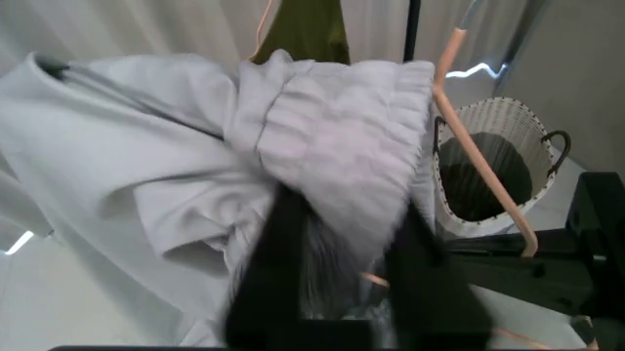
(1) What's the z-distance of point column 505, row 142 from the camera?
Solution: ~45.6 inches
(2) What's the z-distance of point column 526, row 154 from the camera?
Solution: ~40.7 inches
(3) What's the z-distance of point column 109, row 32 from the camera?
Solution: ~41.0 inches
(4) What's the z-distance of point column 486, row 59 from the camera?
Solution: ~72.0 inches
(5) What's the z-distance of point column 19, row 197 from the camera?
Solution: ~52.2 inches
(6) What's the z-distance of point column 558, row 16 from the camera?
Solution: ~52.0 inches
